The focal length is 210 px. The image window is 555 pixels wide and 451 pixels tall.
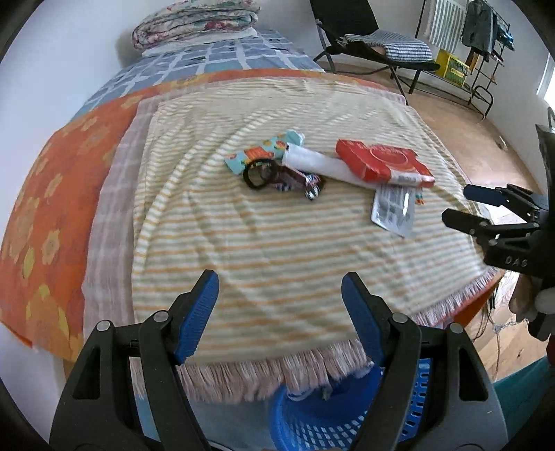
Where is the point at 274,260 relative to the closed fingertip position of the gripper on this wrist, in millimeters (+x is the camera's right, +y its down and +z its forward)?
(-3, 4, 64)

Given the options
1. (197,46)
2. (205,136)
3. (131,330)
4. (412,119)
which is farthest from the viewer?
(197,46)

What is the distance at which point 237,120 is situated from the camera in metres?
0.30

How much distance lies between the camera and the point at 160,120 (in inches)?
11.89

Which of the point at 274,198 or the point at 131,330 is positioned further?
the point at 274,198

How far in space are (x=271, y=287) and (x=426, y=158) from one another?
13.56 inches

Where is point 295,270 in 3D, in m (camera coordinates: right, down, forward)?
(0.015, 0.047, 0.191)

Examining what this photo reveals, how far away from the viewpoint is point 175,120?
11.84 inches

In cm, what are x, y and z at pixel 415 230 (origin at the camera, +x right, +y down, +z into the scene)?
(16.7, 1.5, 22.3)

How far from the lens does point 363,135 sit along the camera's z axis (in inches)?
12.19

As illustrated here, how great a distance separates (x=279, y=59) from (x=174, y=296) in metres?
0.76

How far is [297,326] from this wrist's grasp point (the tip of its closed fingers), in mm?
68

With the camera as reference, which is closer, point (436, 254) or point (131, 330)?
point (131, 330)

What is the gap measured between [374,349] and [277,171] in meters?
0.19

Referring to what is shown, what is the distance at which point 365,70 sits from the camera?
1431 mm

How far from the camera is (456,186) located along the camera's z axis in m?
0.28

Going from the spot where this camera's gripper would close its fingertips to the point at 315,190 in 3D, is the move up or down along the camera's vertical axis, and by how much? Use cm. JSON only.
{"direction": "up", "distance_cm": 6.6}

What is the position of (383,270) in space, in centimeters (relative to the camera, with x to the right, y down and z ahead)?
(10.7, 5.3, 19.6)

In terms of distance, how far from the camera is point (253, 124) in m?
0.29

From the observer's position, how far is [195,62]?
608 millimetres

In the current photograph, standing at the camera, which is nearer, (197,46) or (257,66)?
(257,66)

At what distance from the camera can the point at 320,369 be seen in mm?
148

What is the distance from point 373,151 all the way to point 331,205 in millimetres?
99

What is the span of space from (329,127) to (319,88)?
0.15 metres

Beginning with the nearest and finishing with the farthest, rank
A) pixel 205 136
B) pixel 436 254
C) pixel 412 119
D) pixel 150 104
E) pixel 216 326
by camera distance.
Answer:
pixel 216 326, pixel 436 254, pixel 205 136, pixel 150 104, pixel 412 119

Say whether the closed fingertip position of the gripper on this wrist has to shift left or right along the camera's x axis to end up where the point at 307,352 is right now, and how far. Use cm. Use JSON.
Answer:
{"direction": "right", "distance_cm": 2.5}

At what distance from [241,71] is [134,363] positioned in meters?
0.62
